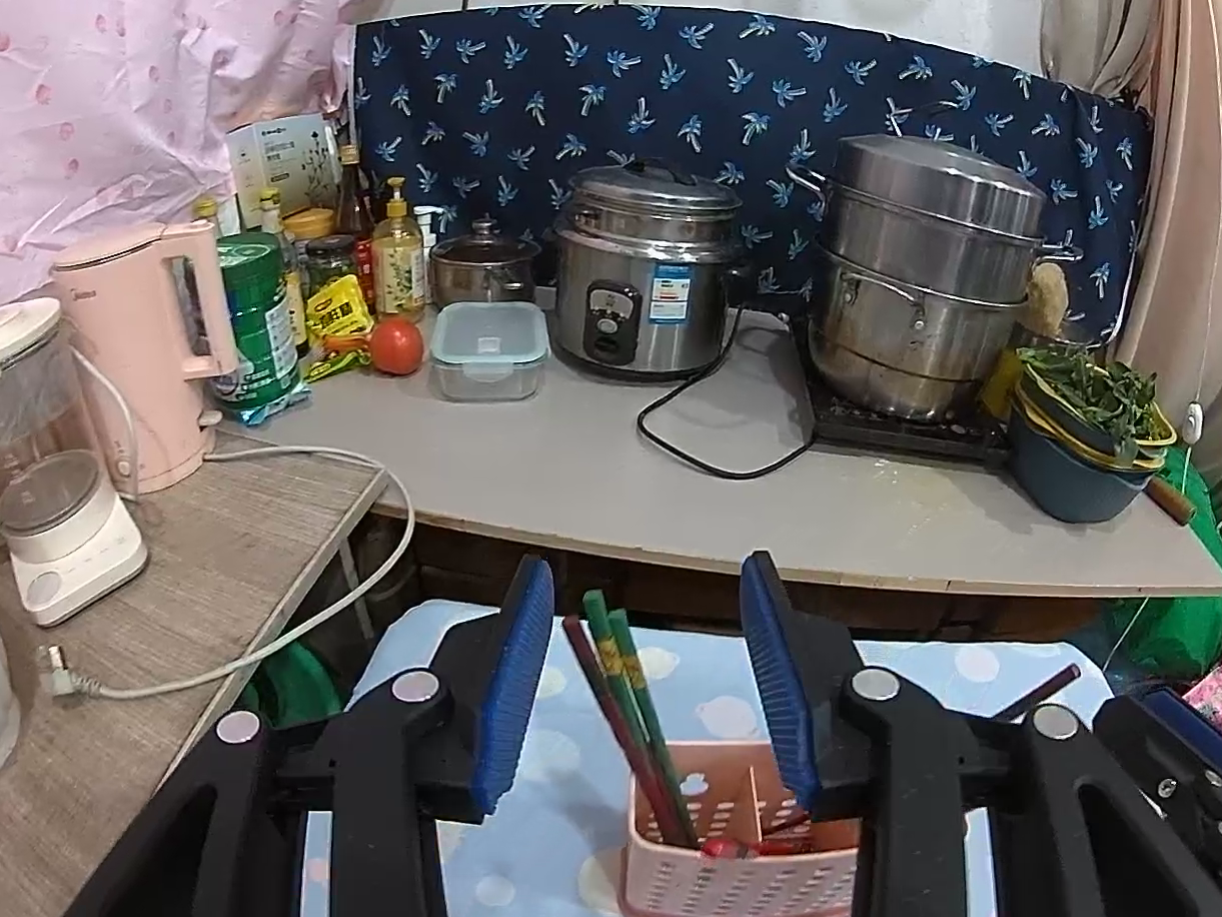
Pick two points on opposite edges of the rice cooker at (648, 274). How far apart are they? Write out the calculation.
Physical size ≈ 22.5 cm
Edge pixels: (556, 257), (725, 289)
Apparent size = √((725 - 556)² + (289 - 257)²) = 172 px
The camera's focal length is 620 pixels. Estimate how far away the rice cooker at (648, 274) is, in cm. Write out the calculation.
Depth = focal length · physical size / apparent size = 620 · 22.5 / 172 = 81.1 cm
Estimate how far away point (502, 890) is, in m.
0.292
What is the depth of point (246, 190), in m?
0.776
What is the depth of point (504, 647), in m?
0.089
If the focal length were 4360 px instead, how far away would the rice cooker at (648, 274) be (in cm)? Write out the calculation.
Depth = focal length · physical size / apparent size = 4360 · 22.5 / 172 = 570.3 cm
